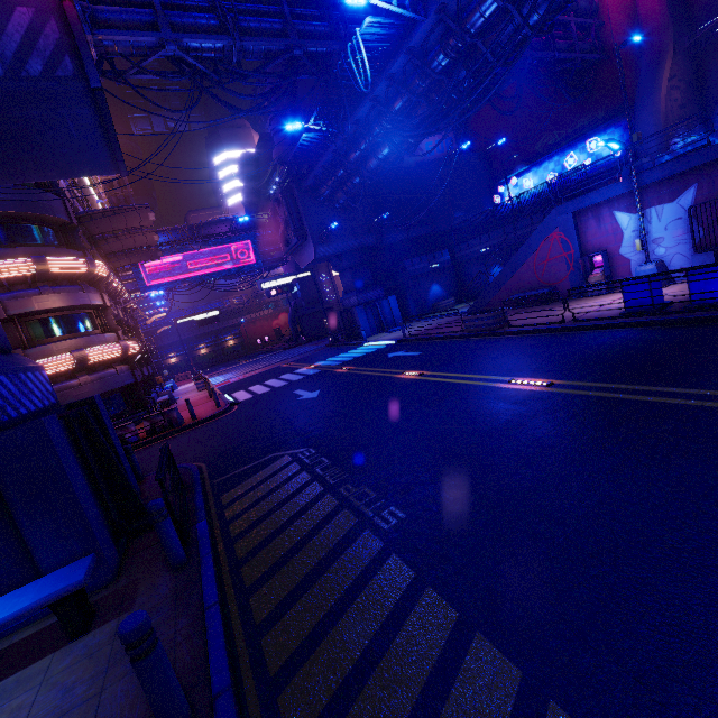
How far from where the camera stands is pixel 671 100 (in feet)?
78.9

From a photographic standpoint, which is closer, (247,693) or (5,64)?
(247,693)

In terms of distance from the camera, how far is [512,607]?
343 cm

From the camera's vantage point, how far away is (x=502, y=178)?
34844 millimetres

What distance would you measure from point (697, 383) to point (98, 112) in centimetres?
1173

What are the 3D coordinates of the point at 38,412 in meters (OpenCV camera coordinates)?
(-6.03, 1.00, 6.75)

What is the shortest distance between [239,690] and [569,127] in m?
37.6

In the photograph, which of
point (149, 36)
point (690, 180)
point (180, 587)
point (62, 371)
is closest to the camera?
point (180, 587)

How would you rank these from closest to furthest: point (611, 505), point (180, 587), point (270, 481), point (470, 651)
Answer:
point (470, 651) < point (611, 505) < point (180, 587) < point (270, 481)

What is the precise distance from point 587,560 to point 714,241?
53.8ft

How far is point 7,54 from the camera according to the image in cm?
503

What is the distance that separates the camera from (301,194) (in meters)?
27.0

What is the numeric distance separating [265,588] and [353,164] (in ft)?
76.2

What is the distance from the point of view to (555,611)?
128 inches

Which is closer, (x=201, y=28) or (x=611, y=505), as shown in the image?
(x=611, y=505)

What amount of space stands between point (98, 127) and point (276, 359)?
102 feet

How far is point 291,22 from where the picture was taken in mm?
14961

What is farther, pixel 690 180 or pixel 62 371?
pixel 62 371

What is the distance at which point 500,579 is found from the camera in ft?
12.3

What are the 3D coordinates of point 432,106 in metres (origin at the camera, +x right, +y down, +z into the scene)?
(3.39, -11.67, 16.56)

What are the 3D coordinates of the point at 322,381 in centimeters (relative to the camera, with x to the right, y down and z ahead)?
(-178, 112, 1752)

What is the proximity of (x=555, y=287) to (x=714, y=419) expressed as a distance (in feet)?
51.2

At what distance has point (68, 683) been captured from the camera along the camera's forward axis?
3.86m
